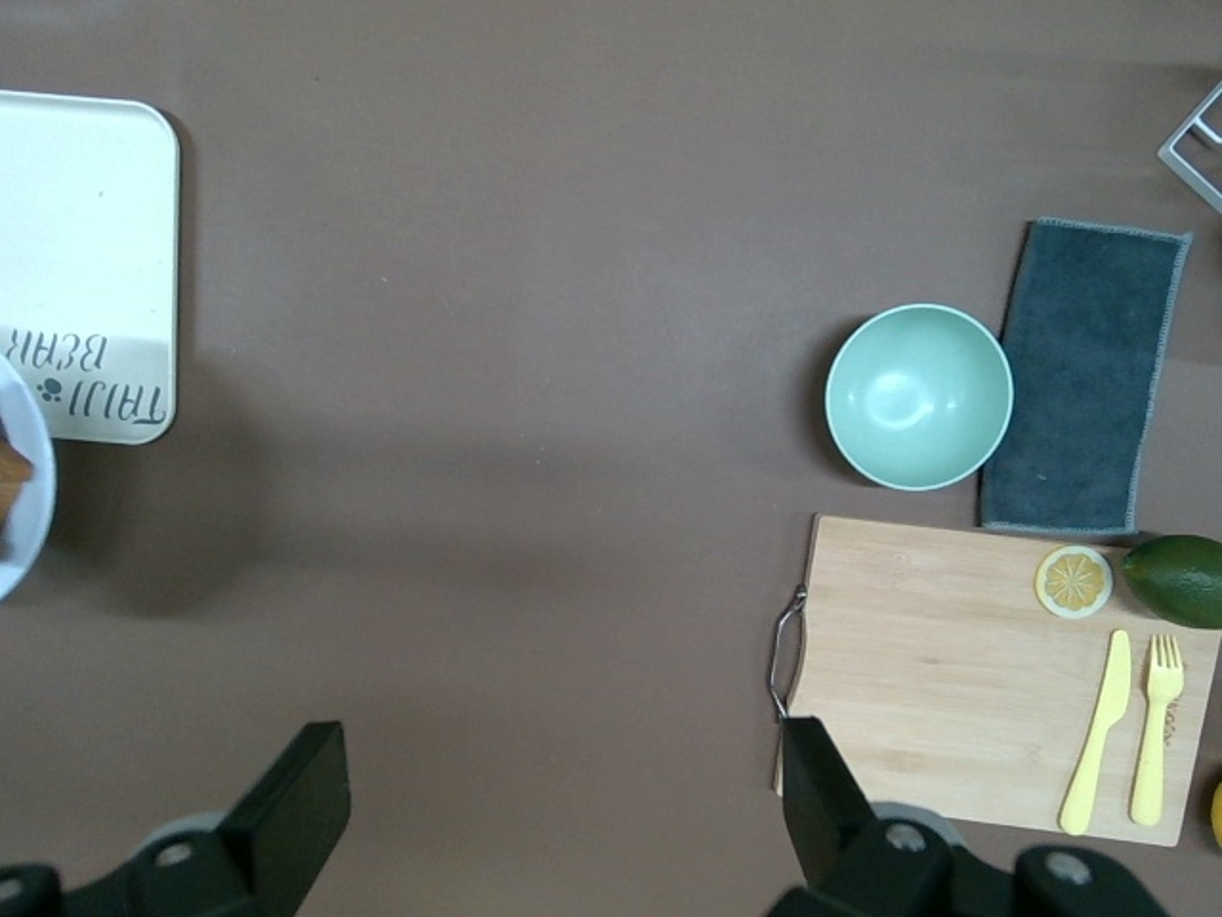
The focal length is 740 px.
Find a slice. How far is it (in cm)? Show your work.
Pixel: (1075, 574)
Edge pixels: (1035, 581), (1112, 581)
Size in pixels = 1112 - 1035 = 77 px
Physical size ≈ 5.9 cm
Depth = focal length * physical size / size in pixels = 740 * 5.9 / 77 = 56.7 cm
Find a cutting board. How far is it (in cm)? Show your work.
Pixel: (951, 692)
Edge pixels: (984, 820), (1022, 538)
Size in pixels = sqrt((1022 - 984)^2 + (820 - 538)^2) = 285 px
Physical size ≈ 23.4 cm
Depth = focal length * physical size / size in pixels = 740 * 23.4 / 285 = 60.8 cm
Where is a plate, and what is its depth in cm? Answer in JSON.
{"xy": [27, 526], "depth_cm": 54.1}
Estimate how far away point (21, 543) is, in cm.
54.1
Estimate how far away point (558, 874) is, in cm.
62.9
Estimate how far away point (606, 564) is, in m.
0.599
